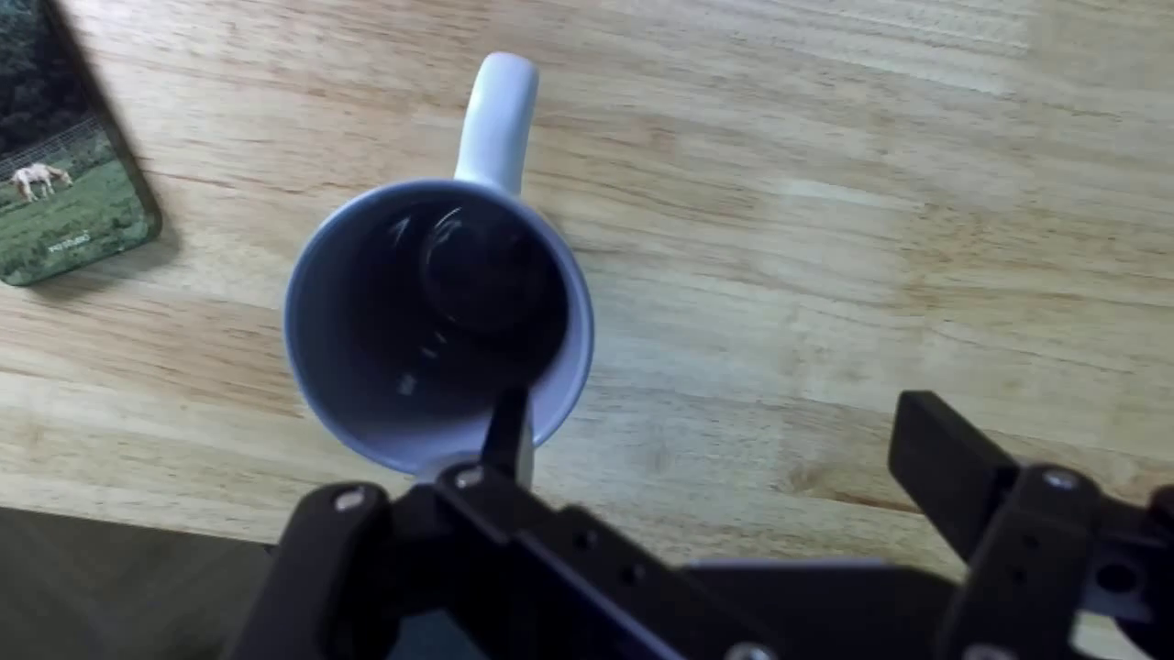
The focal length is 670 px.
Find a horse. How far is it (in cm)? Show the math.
Location: (38, 172)
Edges: (17, 190), (63, 169)
Size in the image = √((63 − 17)² + (190 − 169)²) = 51 px
Actual size ≈ 2.1 cm
Depth = focal length × actual size ÷ size in the image = 670 × 2.1 ÷ 51 = 27.6 cm
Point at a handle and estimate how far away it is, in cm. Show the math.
Location: (499, 115)
Edges: (465, 115), (530, 127)
Size in the image = √((530 − 465)² + (127 − 115)²) = 66 px
Actual size ≈ 1.9 cm
Depth = focal length × actual size ÷ size in the image = 670 × 1.9 ÷ 66 = 19.3 cm
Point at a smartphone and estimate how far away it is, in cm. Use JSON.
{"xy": [79, 209], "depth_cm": 28.4}
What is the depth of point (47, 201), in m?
0.28
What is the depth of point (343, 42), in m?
0.28
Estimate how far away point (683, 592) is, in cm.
8.1
